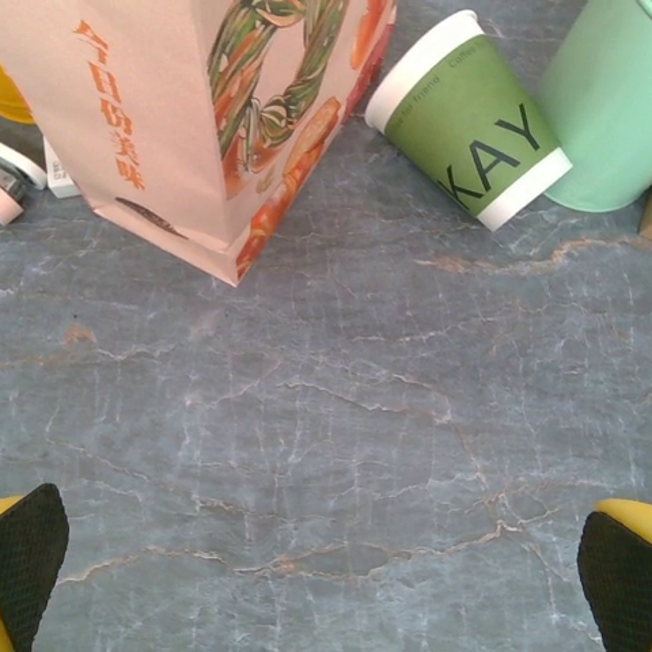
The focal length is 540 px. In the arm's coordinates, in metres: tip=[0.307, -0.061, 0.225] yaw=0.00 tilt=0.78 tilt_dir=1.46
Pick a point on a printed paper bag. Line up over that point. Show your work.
Printed paper bag: pixel (190, 114)
Going straight down, the gripper lands at: (281, 514)
Error right in the picture: about -0.039 m
Error up in the picture: about 0.136 m
Picture right, in the arm's axes = (cos(yaw), sin(yaw)) = (cos(0.00), sin(0.00)) = (1.000, 0.000)
Picture up, in the arm's axes = (-sin(yaw), cos(yaw)) = (0.000, 1.000)
Move = error right * picture right + error up * picture up = -0.039 * (1.000, 0.000) + 0.136 * (0.000, 1.000) = (-0.039, 0.136) m
New position = tip + move = (0.307, -0.061) + (-0.039, 0.136) = (0.268, 0.075) m
Distance to move = sqrt((-0.039)^2 + 0.136^2) = 0.141 m
Already lined up (within 0.02 m)? 0.141 >= 0.02, so no
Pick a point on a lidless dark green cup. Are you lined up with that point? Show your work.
Lidless dark green cup: pixel (453, 107)
Going straight down, the gripper lands at: (281, 514)
Error right in the picture: about 0.093 m
Error up in the picture: about 0.220 m
Picture right, in the arm's axes = (cos(yaw), sin(yaw)) = (cos(0.00), sin(0.00)) = (1.000, 0.000)
Picture up, in the arm's axes = (-sin(yaw), cos(yaw)) = (0.000, 1.000)
Move = error right * picture right + error up * picture up = 0.093 * (1.000, 0.000) + 0.220 * (0.000, 1.000) = (0.093, 0.220) m
New position = tip + move = (0.307, -0.061) + (0.093, 0.220) = (0.400, 0.159) m
Distance to move = sqrt(0.093^2 + 0.220^2) = 0.239 m
Lined up (within 0.02 m)? 0.239 >= 0.02, so no
